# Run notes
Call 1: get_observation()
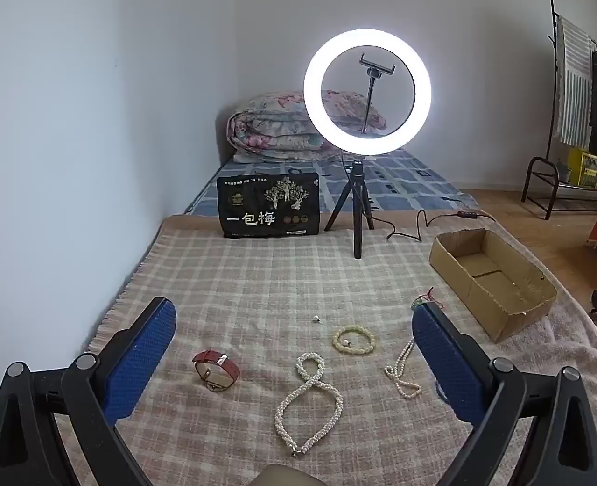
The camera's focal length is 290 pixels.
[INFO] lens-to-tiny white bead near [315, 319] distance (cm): 44.7
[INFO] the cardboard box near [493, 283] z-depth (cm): 48.4
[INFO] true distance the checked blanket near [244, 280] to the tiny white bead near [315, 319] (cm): 16.6
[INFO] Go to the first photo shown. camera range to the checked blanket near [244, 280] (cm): 53.5
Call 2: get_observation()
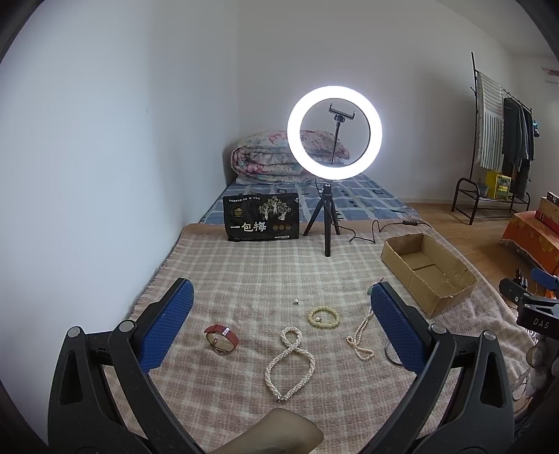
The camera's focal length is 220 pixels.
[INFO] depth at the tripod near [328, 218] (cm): 60.7
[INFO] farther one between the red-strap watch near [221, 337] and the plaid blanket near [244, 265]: plaid blanket
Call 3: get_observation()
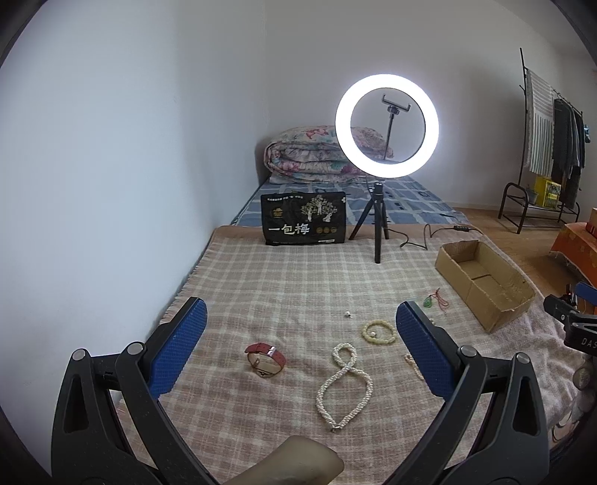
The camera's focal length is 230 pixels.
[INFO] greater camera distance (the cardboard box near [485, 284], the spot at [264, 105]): spot at [264, 105]
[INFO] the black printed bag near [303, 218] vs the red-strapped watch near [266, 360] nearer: red-strapped watch
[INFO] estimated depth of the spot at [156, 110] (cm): 36.2
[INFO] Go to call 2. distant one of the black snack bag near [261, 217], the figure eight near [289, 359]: black snack bag
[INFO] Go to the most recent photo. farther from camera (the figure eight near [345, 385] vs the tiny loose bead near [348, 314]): tiny loose bead
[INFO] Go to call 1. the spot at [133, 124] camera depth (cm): 51.6
